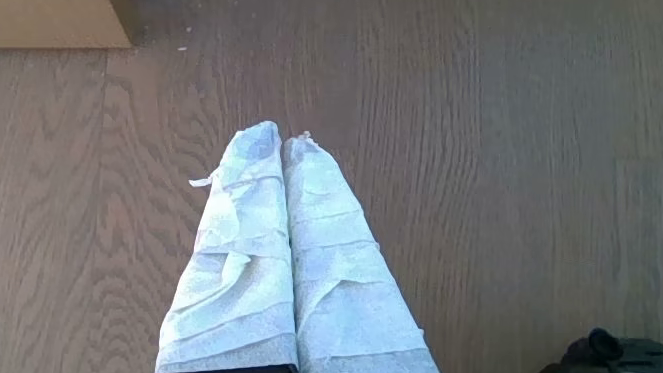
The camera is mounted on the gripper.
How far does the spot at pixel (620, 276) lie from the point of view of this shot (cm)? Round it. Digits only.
72
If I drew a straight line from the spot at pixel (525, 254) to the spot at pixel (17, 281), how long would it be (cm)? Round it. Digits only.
51
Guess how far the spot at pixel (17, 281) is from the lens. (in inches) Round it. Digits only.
24
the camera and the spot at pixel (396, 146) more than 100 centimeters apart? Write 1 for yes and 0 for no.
0
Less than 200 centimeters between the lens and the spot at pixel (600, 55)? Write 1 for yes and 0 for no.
1
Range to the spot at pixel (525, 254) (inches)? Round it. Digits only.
28
